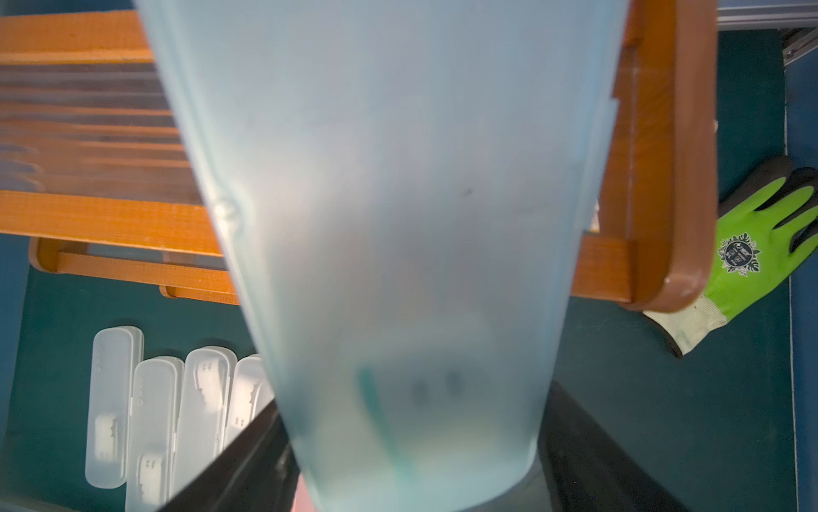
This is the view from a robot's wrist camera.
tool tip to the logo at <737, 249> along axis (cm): 23
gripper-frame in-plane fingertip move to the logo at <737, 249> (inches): right 14, down 2
